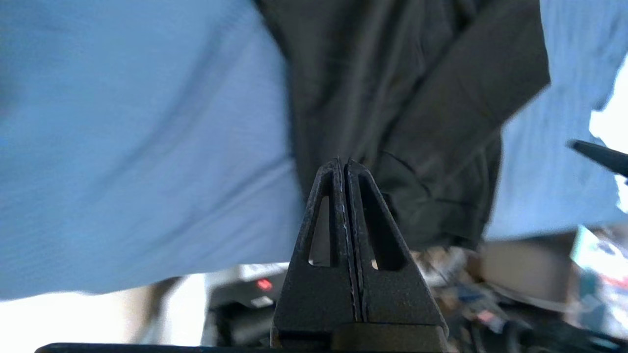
camera-to-surface at [507, 23] distance: 497 mm.
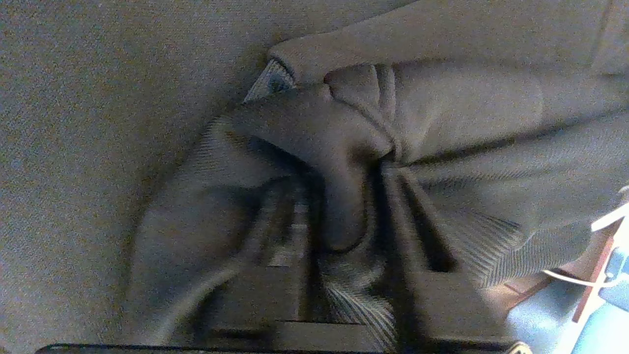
camera-to-surface at [566, 318] distance: 1093 mm.
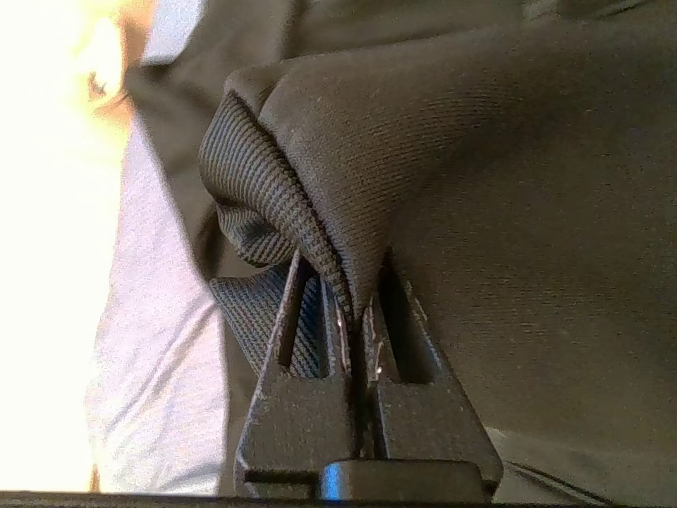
camera-to-surface at [235, 44] distance: 391 mm.
